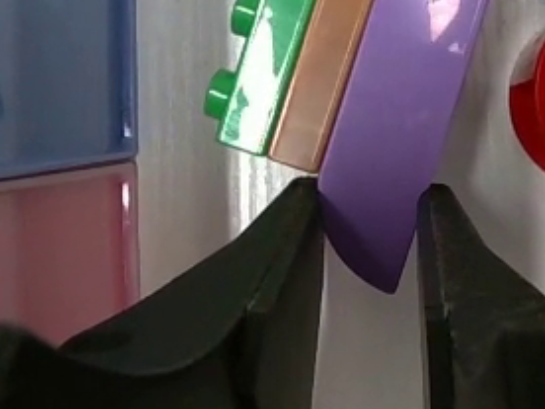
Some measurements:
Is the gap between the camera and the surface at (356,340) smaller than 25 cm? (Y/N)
Y
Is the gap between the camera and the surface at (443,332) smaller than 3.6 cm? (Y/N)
N
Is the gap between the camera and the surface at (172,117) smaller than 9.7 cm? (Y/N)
N
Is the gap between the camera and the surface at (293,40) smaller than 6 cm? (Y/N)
N
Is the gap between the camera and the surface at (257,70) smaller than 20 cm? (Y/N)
Y
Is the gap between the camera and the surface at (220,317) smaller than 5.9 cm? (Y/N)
N
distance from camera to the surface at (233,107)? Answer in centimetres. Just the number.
13.8
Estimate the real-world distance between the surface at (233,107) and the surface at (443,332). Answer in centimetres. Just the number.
6.7
